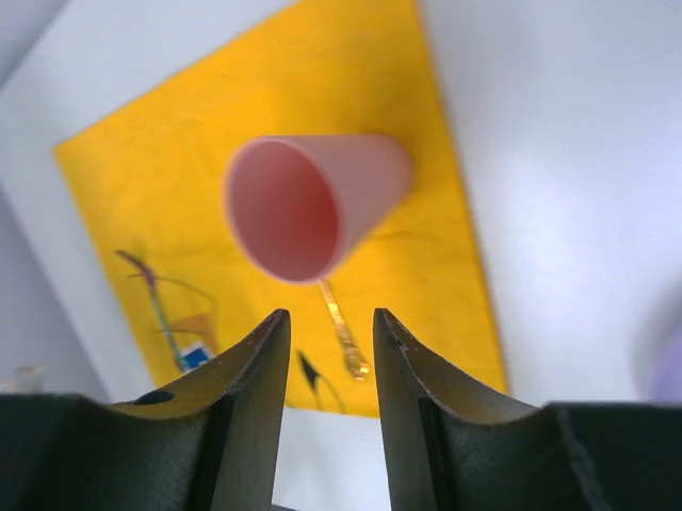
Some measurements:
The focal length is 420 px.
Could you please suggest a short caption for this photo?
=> Gripper above a pink cup on yellow
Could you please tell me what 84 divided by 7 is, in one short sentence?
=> 84 divided by 7 is 12.
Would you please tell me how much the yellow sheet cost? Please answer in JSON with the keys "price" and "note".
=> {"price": null, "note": "I'm sorry, but the price can't be told from the photo."}
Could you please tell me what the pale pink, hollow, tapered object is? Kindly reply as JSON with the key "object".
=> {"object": "cup"}
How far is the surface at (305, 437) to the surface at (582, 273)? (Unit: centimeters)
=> 37.7 centimetres
